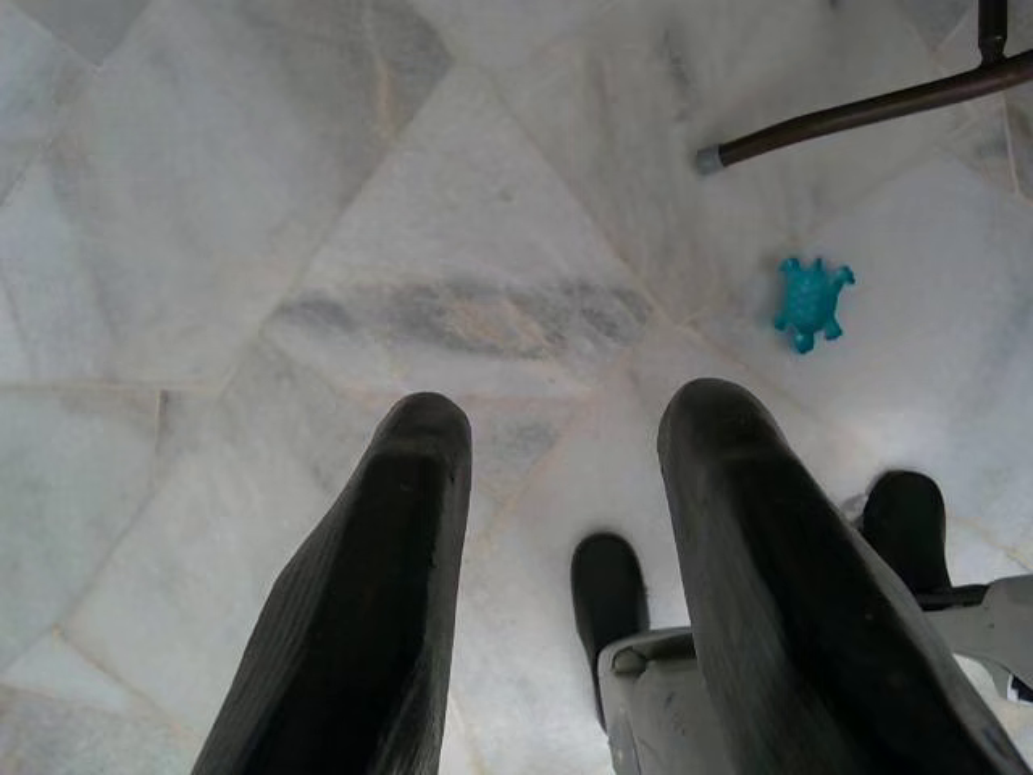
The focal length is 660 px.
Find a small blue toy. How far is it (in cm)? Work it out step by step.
Pixel: (812, 289)
Endpoints: (808, 350), (819, 257)
Size in pixels = √((819 − 808)² + (350 − 257)²) = 94 px
Physical size ≈ 8.9 cm
Depth = focal length × physical size ÷ size in pixels = 660 × 8.9 ÷ 94 = 62.5 cm
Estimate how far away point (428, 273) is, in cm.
66.6
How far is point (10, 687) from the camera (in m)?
0.683
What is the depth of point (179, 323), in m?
0.686
